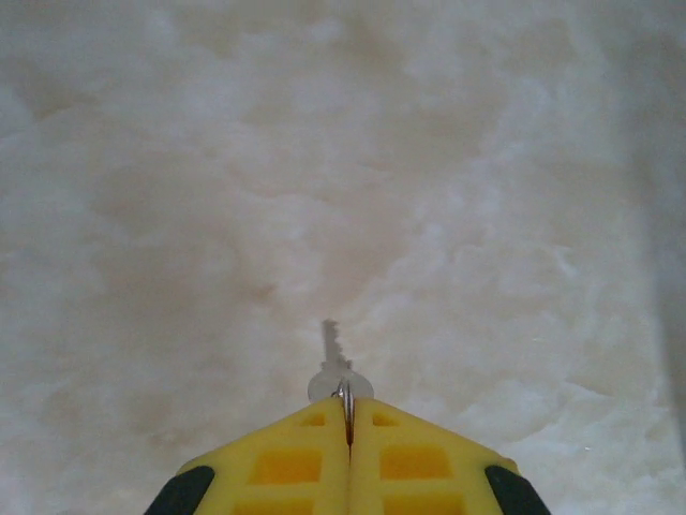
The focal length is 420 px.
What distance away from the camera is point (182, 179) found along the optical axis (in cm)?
20.7

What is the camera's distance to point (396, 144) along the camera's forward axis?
0.204m

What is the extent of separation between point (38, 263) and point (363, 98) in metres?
0.182

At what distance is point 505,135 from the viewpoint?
7.96 inches

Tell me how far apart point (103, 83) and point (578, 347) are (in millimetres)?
267

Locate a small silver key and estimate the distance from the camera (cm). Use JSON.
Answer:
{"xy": [338, 363], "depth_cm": 20.6}

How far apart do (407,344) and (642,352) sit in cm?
11.3

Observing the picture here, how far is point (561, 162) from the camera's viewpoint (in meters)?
0.201

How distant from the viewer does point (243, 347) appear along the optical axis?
0.207m

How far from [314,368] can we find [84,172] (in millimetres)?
151

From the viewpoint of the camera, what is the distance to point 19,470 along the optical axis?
0.211m

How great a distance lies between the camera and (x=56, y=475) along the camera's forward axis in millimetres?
210

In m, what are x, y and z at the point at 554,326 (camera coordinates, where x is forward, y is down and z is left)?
(0.202, 0.031, -0.102)

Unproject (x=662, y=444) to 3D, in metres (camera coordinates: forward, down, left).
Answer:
(0.201, 0.088, -0.154)

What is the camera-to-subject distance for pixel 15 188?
210 mm
